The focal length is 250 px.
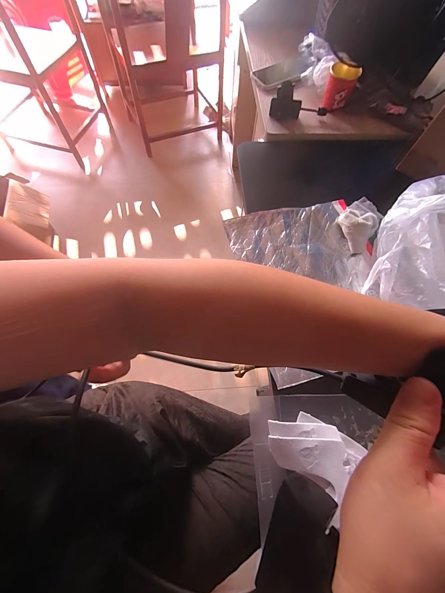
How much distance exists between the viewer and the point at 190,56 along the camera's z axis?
1.300 meters

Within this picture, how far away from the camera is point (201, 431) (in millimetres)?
461

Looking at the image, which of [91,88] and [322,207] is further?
[91,88]

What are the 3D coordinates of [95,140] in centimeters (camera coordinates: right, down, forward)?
(-87.5, -107.3, 168.5)

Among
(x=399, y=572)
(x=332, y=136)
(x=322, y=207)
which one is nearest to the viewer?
(x=399, y=572)

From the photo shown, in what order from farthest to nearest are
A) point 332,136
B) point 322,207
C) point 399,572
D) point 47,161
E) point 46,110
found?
point 46,110
point 47,161
point 332,136
point 322,207
point 399,572

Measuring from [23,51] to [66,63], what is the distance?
0.674m

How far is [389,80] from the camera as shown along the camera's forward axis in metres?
0.537

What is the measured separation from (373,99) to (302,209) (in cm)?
37.4

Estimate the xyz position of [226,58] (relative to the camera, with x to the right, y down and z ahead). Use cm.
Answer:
(3.1, -199.6, 206.1)

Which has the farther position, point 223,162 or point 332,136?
point 223,162

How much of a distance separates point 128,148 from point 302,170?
1.302 metres

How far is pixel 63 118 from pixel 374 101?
2.073 m

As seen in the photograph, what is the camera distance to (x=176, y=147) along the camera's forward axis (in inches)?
64.34

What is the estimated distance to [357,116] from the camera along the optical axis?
0.581 m

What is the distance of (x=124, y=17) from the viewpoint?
159.5 centimetres

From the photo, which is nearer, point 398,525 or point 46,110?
point 398,525

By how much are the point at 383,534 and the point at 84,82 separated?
2.584 meters

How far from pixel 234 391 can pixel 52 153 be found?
1774 mm

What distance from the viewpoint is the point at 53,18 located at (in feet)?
4.942

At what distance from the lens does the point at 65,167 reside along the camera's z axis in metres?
1.557

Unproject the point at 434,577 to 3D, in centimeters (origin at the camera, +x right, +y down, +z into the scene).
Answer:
(8.1, 10.8, 9.4)

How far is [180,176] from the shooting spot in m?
1.644
